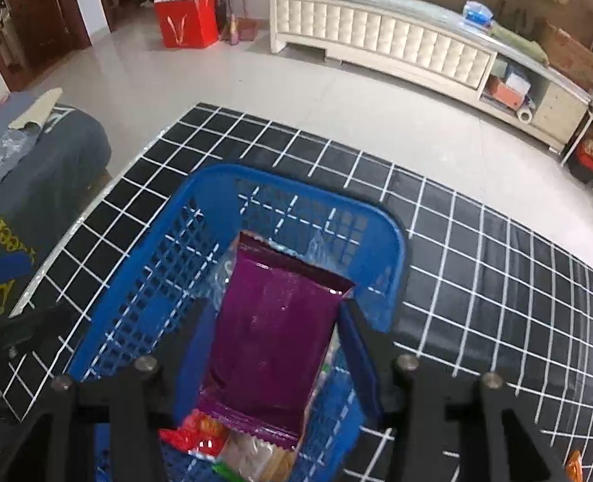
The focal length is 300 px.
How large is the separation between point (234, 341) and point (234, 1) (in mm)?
2126

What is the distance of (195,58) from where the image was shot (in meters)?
1.452

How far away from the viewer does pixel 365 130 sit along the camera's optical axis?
43.93 inches

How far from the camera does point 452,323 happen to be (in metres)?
0.300

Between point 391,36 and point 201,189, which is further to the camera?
point 391,36

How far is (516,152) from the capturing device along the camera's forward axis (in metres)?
1.120

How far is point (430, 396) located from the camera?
63 mm

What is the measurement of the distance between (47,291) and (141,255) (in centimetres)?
24.9

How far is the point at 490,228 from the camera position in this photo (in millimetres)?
367

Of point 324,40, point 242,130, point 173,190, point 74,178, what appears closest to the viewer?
point 173,190

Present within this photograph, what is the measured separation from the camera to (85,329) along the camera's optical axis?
0.277 m

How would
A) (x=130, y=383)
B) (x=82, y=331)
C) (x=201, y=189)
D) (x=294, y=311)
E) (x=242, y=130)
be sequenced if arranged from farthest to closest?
(x=242, y=130) → (x=82, y=331) → (x=201, y=189) → (x=294, y=311) → (x=130, y=383)

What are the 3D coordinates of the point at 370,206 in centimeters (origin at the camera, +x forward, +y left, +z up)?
(21.4, -5.4, 2.5)

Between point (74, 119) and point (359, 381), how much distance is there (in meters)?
0.766

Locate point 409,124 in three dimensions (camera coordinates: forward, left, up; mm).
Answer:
(1149, -492, 488)

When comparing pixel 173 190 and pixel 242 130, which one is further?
pixel 242 130

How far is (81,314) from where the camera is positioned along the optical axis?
0.285 meters

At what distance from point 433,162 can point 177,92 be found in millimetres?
1207

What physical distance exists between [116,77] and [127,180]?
1591 mm

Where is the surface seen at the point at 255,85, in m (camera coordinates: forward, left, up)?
(1.269, 0.187, 0.731)

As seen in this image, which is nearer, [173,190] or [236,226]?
[236,226]

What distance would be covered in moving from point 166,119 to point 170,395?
52.34 inches

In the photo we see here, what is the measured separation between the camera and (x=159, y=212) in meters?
0.363
